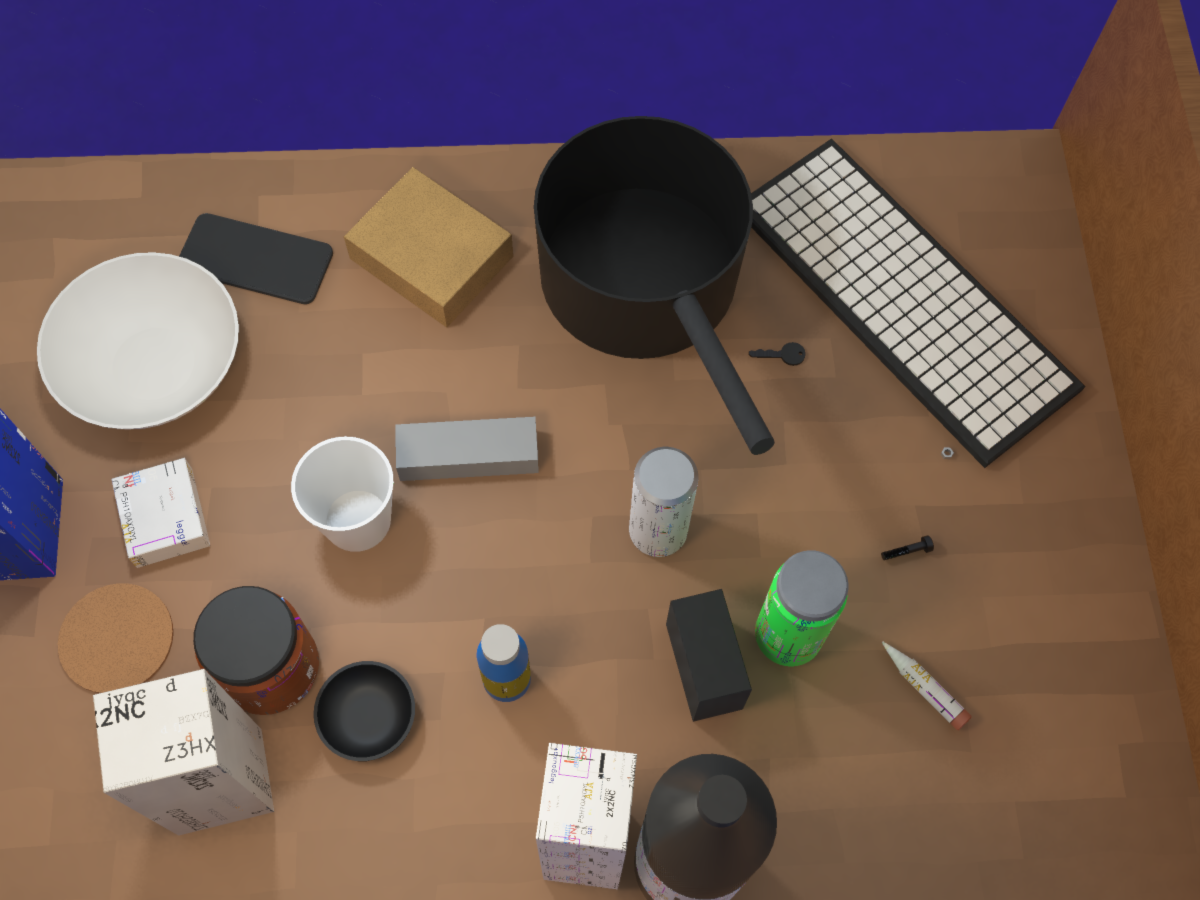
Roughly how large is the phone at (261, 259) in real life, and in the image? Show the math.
Real size: about 14.3 cm
Edge pixels: (186, 240), (323, 276)
Apparent size = sqrt((323 - 186)^2 + (276 - 240)^2) = 142 px
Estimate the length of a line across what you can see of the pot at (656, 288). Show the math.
Real size: about 18.3 cm
Edge pixels: (545, 299), (736, 281)
Apparent size = sqrt((736 - 545)^2 + (299 - 281)^2) = 192 px
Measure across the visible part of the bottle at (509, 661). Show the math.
Real size: about 4.0 cm
Edge pixels: (479, 666), (528, 659)
Apparent size = sqrt((528 - 479)^2 + (666 - 659)^2) = 49 px
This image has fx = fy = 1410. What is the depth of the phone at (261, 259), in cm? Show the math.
Distance = focal length * real size / apparent size = 1410 * 14.3 / 142 = 142.0 cm
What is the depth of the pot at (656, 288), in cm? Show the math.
Distance = focal length * real size / apparent size = 1410 * 18.3 / 192 = 134.4 cm
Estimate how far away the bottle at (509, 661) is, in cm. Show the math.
Distance = focal length * real size / apparent size = 1410 * 4.0 / 49 = 115.1 cm
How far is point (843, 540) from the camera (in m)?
1.275
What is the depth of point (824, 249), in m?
1.378
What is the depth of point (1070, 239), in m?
1.407
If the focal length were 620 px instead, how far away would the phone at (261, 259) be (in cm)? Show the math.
Distance = focal length * real size / apparent size = 620 * 14.3 / 142 = 62.4 cm
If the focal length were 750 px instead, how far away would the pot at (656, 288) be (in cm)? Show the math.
Distance = focal length * real size / apparent size = 750 * 18.3 / 192 = 71.5 cm
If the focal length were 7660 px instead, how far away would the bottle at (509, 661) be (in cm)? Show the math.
Distance = focal length * real size / apparent size = 7660 * 4.0 / 49 = 625.3 cm
